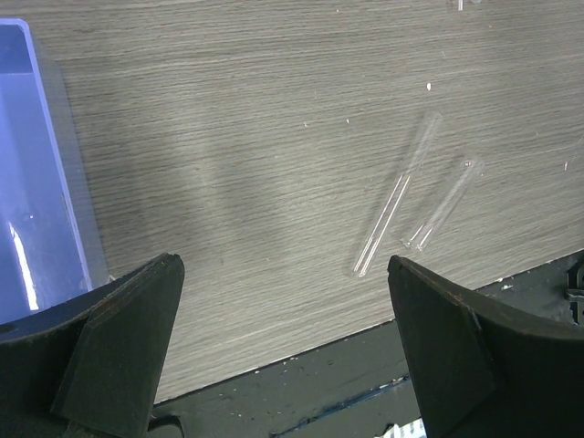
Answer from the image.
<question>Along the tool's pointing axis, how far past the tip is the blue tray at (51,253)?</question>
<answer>4.3 cm</answer>
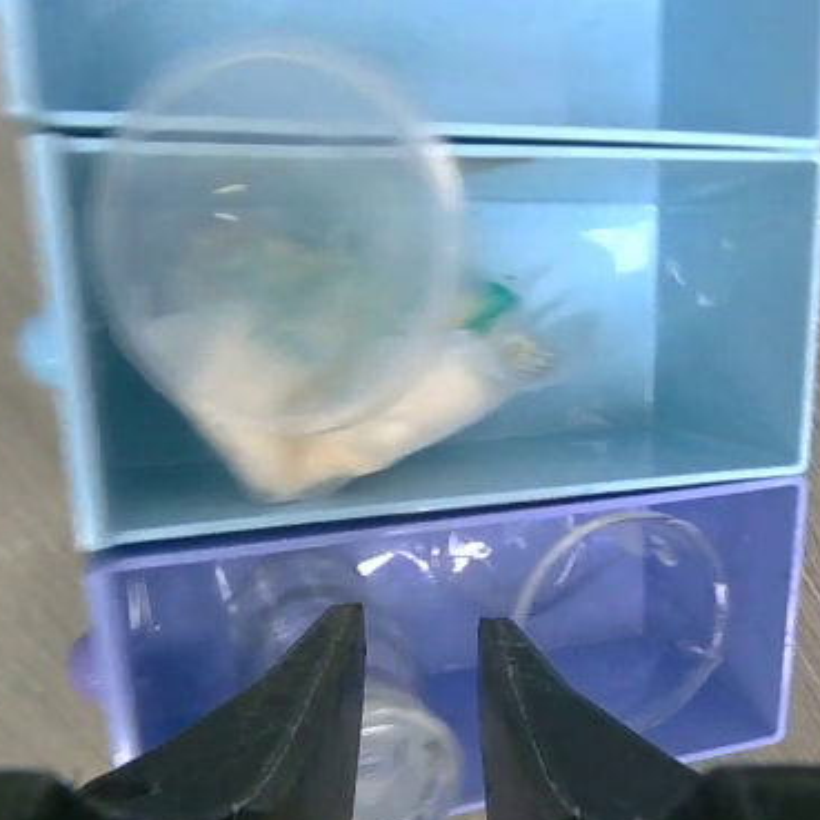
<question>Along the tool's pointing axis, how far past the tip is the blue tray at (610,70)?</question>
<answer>17.3 cm</answer>
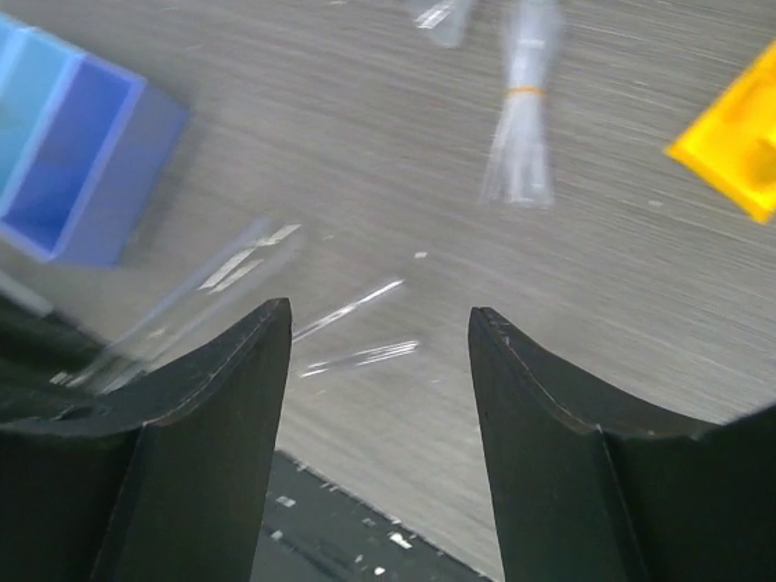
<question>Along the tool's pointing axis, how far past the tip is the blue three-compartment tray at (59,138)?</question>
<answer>29.5 cm</answer>
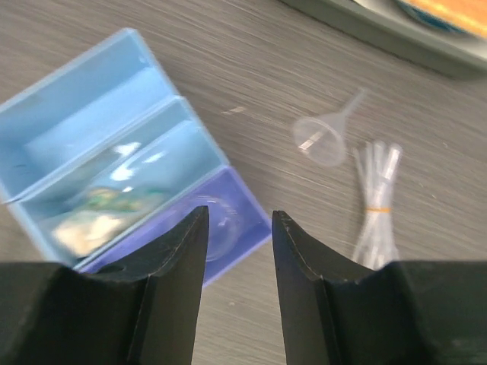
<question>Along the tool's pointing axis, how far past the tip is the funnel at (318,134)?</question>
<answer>17.9 cm</answer>
